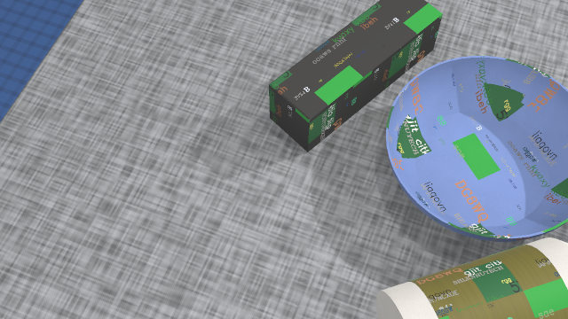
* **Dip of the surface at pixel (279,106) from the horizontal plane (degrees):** 90 deg
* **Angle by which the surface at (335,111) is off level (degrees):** 90 deg
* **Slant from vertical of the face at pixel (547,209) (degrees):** 47 deg
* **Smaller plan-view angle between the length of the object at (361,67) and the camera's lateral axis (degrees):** 43 deg
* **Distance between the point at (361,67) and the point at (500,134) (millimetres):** 96 mm
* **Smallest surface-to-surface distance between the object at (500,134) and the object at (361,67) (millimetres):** 18 mm
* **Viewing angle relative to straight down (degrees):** 30 deg
